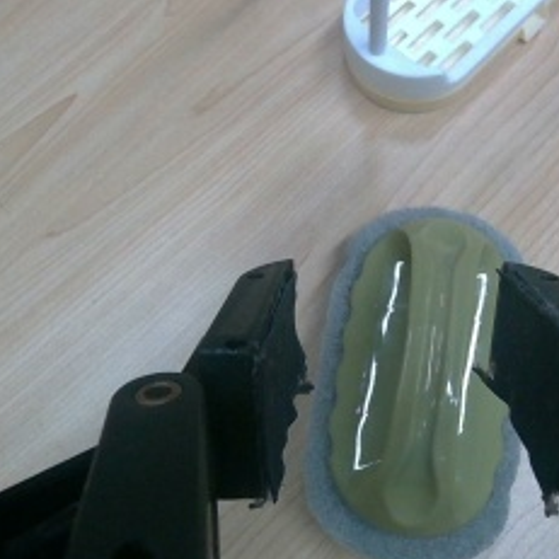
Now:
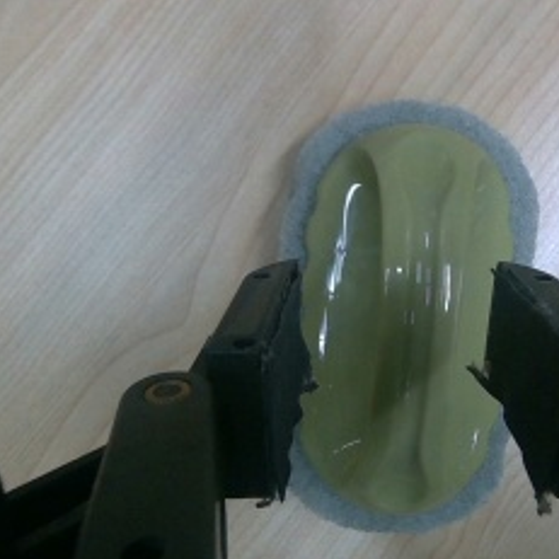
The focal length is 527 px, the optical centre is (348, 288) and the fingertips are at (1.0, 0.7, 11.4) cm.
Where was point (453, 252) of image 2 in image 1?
[463, 303]
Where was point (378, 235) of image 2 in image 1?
[408, 292]
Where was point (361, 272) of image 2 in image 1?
[393, 320]
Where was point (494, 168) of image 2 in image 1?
[498, 251]
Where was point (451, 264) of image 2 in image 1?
[461, 312]
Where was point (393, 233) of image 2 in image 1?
[419, 286]
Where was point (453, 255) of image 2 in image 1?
[463, 305]
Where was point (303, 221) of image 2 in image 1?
[349, 285]
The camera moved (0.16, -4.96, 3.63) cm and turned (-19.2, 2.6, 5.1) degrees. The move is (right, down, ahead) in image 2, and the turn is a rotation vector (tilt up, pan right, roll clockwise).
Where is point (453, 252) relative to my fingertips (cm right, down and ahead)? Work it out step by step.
Same point in image 1: (463, 303)
Lens distortion: small
With the camera's turn undone = (463, 303) rotated by (19.2, -2.6, -5.1) degrees = (436, 112)
Parallax in y = 112 − 252 = -140 px
Pixels from centre = 112 − 288 = -176 px
Depth = (focal length × move down − pixels from centre × move ahead) ÷ parallax = (527 × (-4.96) − (-176) × 3.63) ÷ (-140) = (-2613.92 − (-638.88)) ÷ (-140) = -1975.04 ÷ (-140) = 14.1 cm
Right of the camera = (x − centre x) × depth ÷ focal length = (453 − 348) × 14.1 ÷ 527 = 2.8 cm
Down from the camera = (y − centre y) × depth ÷ focal length = (252 − 288) × 14.1 ÷ 527 = -1.0 cm
Offset = (right, down, depth) − fingertips = (2.8, -1.0, 14.1) − (1.0, 0.7, 11.4) = (1.8, -1.7, 2.7) cm
Between the fingers? no
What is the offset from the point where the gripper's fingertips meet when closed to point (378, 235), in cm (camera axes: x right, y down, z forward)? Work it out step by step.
Same point in image 1: (408, 292)
Lens distortion: small
With the camera's turn undone = (408, 292) rotated by (19.2, -2.6, -5.1) degrees = (378, 105)
Parallax in y = 105 − 235 = -130 px
Pixels from centre = 105 − 288 = -183 px
Depth = (focal length × move down − pixels from centre × move ahead) ÷ parallax = (527 × (-4.96) − (-183) × 3.63) ÷ (-130) = (-2613.92 − (-664.29)) ÷ (-130) = -1949.63 ÷ (-130) = 15.0 cm
Right of the camera = (x − centre x) × depth ÷ focal length = (378 − 348) × 15.0 ÷ 527 = 0.9 cm
Down from the camera = (y − centre y) × depth ÷ focal length = (235 − 288) × 15.0 ÷ 527 = -1.5 cm
Offset = (right, down, depth) − fingertips = (0.9, -1.5, 15.0) − (1.0, 0.7, 11.4) = (-0.1, -2.2, 3.6) cm
Between the fingers? no
